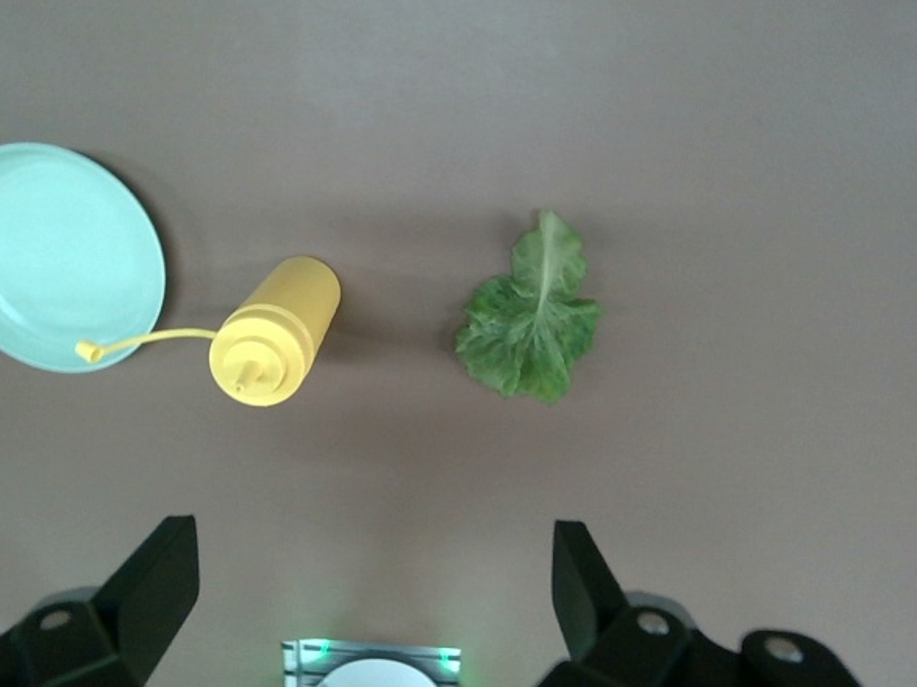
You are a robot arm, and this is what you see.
**From the camera's view, which way should the gripper move to reach the lettuce leaf: right or left?**
right

**If this photo were rotated 180 degrees, would the yellow squeeze bottle @ 263,352 end up to the left or right of the lettuce leaf?**
right

